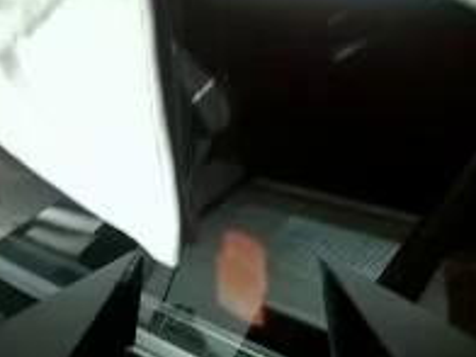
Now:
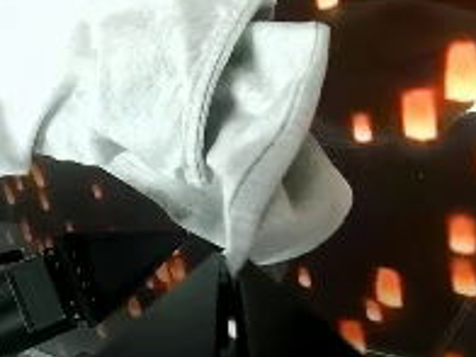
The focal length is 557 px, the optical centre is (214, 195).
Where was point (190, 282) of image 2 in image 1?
on the gripper
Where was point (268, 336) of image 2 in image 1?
on the gripper
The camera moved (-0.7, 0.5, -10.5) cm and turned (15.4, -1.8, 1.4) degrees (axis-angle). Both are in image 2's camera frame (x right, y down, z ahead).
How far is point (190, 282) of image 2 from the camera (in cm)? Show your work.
In image 1: it moves with the camera, so can't triangulate
Depth ≈ 13.9 cm
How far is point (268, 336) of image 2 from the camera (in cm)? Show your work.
In image 1: it moves with the camera, so can't triangulate
Depth ≈ 11.0 cm
